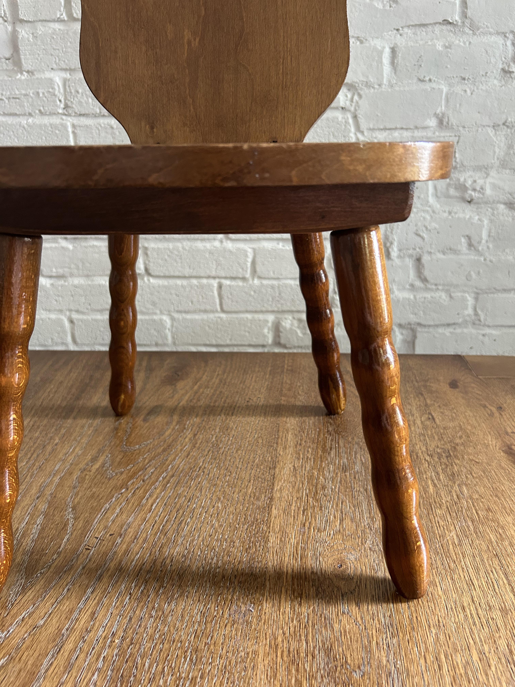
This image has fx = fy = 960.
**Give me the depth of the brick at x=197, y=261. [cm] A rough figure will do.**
The brick at x=197, y=261 sits about 173 centimeters away.

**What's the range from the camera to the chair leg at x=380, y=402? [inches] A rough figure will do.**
The camera is 36 inches from the chair leg at x=380, y=402.

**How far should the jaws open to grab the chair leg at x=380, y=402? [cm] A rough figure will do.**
It measures about 4 centimeters.

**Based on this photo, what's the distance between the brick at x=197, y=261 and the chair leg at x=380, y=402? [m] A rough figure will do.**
About 0.86 meters apart.

